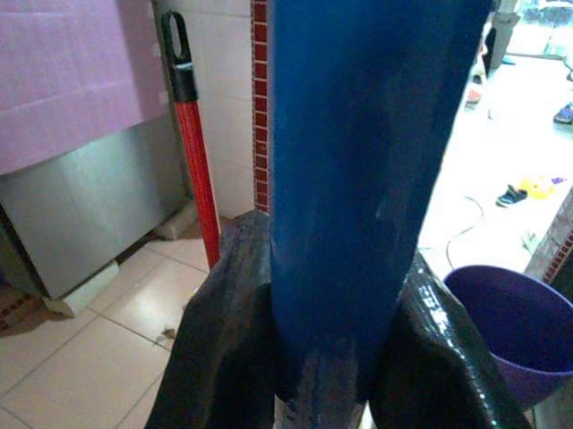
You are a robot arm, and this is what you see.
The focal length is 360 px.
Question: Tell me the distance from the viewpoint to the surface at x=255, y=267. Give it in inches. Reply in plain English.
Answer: I'd say 2.6 inches.

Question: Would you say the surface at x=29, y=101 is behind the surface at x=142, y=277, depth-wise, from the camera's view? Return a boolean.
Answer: false

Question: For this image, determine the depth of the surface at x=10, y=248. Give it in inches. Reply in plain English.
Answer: 34.8 inches from the camera.

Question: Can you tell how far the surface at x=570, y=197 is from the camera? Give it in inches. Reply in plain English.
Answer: 38.8 inches.

